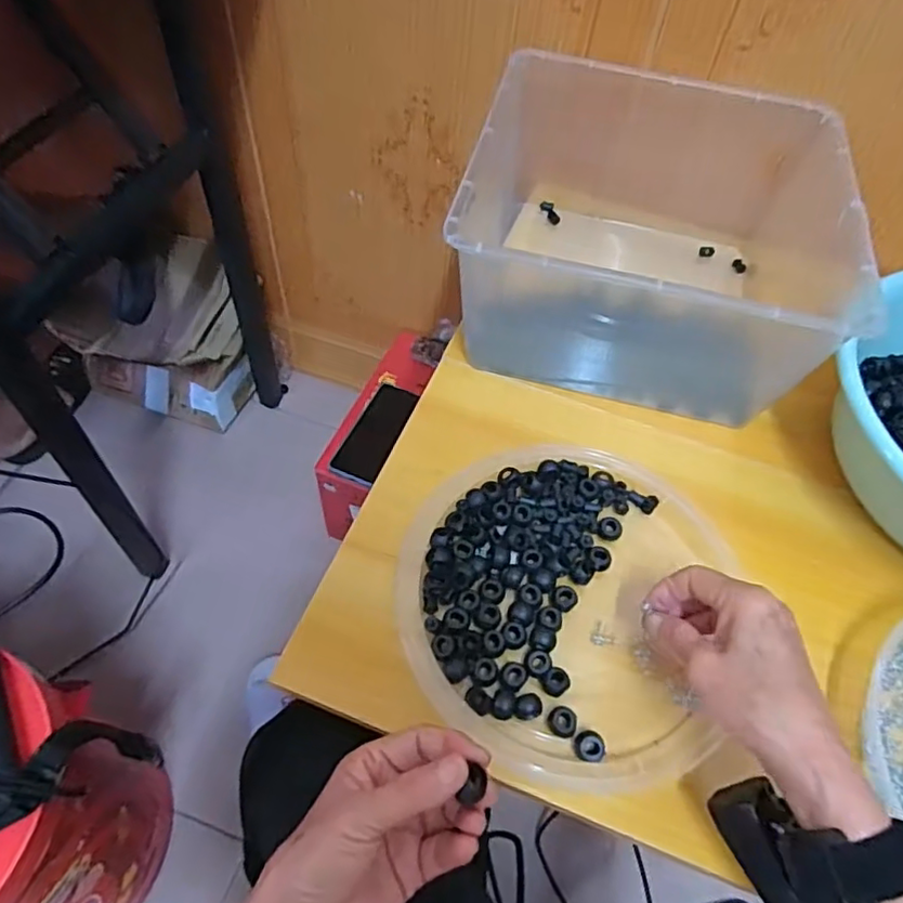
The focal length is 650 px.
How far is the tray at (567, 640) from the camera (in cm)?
43.7
